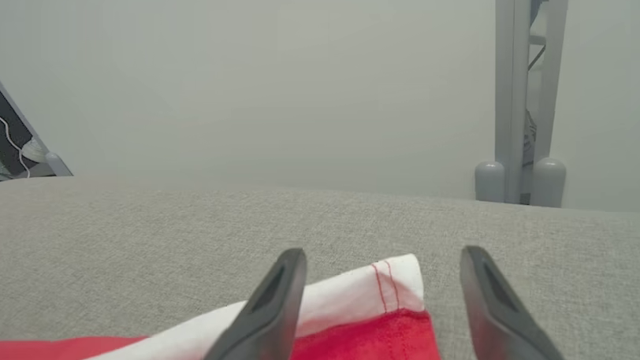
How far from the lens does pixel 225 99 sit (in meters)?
0.649

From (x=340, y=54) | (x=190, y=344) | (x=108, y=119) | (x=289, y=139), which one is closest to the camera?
(x=190, y=344)

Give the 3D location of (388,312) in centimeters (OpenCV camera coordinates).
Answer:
(2.6, 5.1, 14.4)

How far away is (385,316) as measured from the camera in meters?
0.146

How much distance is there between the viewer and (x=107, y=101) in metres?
0.783

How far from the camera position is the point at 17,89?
893 mm

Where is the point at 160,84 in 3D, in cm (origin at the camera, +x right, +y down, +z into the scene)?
(-25.6, -15.3, 69.6)

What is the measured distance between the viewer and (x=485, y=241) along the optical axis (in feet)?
0.661

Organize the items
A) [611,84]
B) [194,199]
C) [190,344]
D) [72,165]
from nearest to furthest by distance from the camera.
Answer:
[190,344]
[194,199]
[611,84]
[72,165]

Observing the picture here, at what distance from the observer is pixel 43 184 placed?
45.9cm

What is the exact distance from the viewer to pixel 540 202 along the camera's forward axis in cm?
48.8

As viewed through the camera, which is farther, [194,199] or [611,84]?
[611,84]

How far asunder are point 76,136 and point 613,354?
3.264 feet

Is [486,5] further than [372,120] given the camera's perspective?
No

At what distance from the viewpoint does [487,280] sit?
0.283 feet

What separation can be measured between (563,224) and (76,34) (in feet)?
2.579

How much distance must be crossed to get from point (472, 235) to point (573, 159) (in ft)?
1.123

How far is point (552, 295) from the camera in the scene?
0.512ft

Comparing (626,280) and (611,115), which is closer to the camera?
(626,280)

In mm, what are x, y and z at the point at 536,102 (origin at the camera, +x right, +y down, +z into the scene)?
(256, -95, 442)

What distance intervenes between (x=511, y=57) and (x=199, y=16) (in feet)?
1.365

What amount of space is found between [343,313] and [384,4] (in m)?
0.410

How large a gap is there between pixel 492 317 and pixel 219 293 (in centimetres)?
16.3
